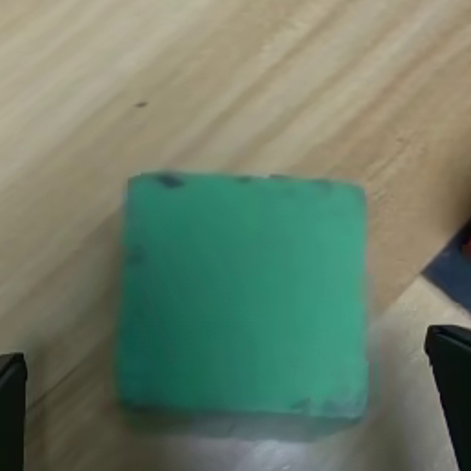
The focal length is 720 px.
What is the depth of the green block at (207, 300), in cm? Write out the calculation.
Actual size ≈ 4.0 cm
Opposite edges: (119, 296), (366, 309)
Size in the image = √((366 − 119)² + (309 − 296)²) = 247 px
Depth = focal length × actual size ÷ size in the image = 720 × 4.0 ÷ 247 = 11.7 cm
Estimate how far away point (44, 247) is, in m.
0.160
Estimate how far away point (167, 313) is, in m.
0.116
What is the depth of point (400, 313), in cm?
15.4
